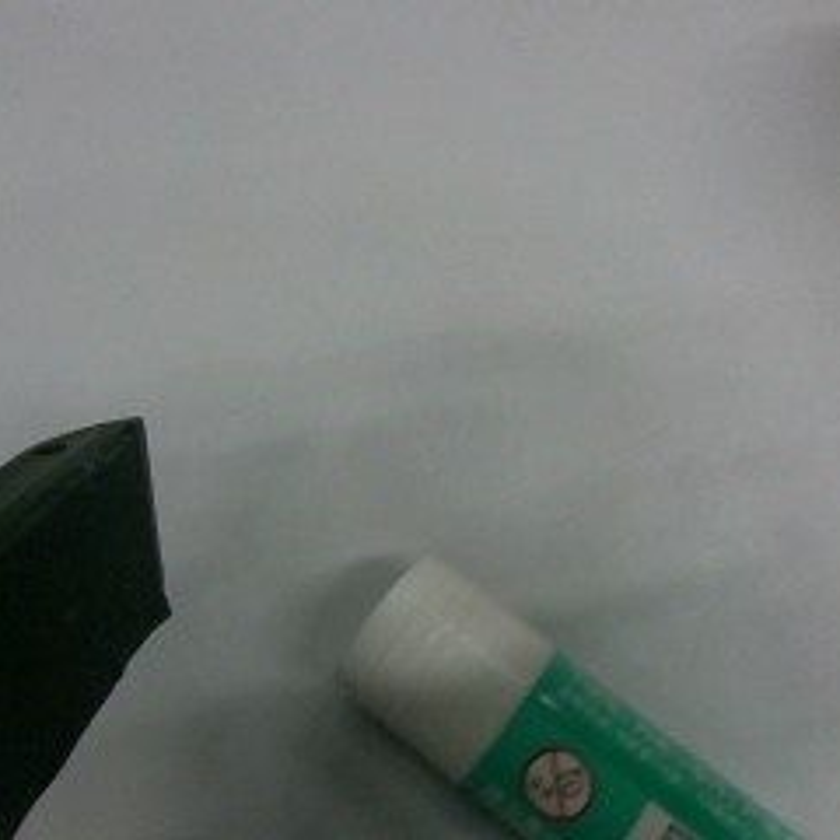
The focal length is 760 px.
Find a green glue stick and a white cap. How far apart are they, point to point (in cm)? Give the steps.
Green glue stick: at (523, 729), depth ≈ 11.4 cm
White cap: at (446, 659), depth ≈ 11.8 cm
Difference in the image plane ≈ 1.5 cm
Depth difference = 11.8 − 11.4 = 0.4 cm
Straight-line distance = √(difference in the image plane² + depth difference²) = √(1.5² + 0.4²) = 1.6 cm
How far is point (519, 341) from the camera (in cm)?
16.6
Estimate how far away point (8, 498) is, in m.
0.070
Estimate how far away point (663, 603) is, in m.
0.144
